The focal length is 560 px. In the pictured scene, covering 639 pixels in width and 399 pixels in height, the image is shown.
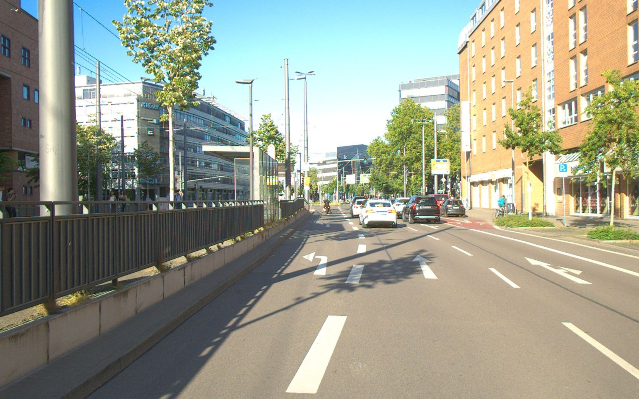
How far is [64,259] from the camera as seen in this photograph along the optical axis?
17.6 feet

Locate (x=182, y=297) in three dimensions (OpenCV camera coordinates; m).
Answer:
(-1.94, 1.33, 8.05)

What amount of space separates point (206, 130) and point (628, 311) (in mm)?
30686

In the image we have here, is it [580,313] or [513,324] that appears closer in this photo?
[513,324]

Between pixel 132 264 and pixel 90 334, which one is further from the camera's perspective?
pixel 132 264

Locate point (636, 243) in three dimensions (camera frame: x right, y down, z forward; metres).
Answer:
(11.30, 1.49, 19.92)

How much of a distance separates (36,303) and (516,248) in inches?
634

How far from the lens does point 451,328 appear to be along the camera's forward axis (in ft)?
22.4

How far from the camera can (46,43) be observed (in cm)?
571

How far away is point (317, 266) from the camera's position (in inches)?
507

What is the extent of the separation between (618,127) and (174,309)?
810 inches

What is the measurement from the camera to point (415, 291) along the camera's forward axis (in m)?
9.57

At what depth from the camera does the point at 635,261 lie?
581 inches

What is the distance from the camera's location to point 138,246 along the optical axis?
7194mm

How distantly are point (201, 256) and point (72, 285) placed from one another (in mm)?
4538

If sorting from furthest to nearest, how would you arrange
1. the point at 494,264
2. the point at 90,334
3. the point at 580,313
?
the point at 494,264
the point at 580,313
the point at 90,334

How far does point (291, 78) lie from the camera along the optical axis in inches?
1410

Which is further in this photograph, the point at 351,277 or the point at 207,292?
the point at 351,277

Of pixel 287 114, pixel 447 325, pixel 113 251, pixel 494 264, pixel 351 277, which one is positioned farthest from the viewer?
pixel 287 114

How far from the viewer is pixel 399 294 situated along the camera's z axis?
9223mm

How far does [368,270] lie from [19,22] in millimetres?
8532

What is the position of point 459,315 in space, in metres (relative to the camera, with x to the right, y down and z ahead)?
(1.89, 1.49, 7.61)

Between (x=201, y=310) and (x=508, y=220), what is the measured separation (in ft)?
93.5
